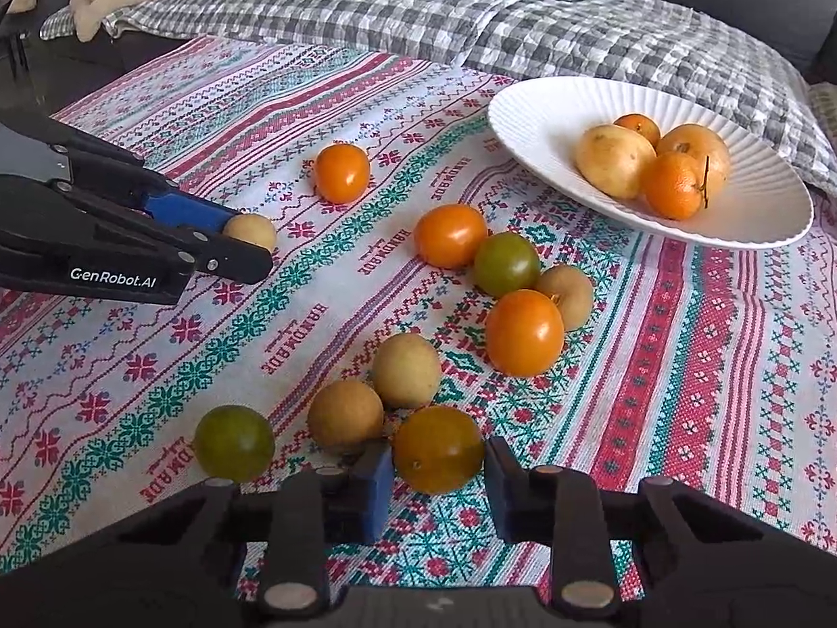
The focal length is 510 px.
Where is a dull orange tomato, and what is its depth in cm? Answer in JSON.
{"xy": [527, 332], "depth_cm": 18.2}
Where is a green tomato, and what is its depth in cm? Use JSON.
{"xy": [508, 261], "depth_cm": 21.9}
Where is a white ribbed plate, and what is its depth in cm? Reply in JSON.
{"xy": [763, 207], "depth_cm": 25.6}
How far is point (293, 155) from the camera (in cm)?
29.9
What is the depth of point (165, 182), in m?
0.201
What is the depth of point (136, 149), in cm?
32.8
